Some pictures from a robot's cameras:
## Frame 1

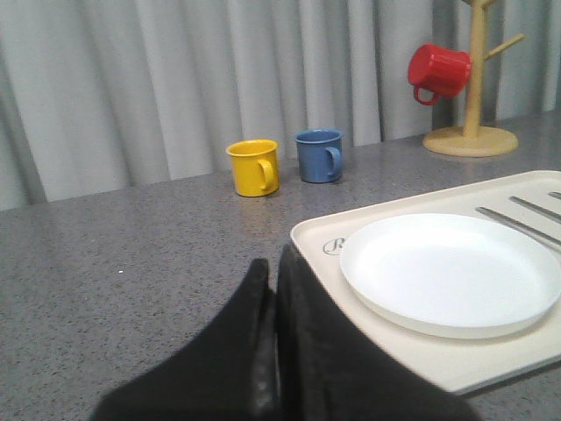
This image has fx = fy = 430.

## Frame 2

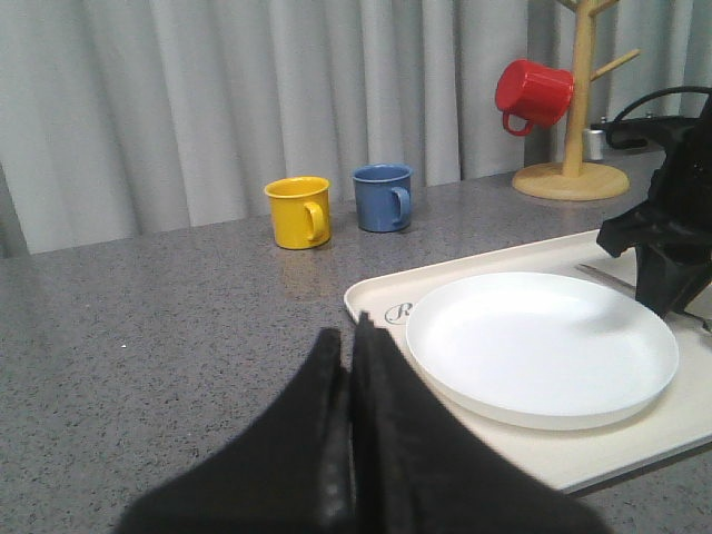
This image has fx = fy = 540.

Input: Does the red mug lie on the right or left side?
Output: right
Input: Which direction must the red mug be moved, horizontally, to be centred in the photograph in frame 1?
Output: left
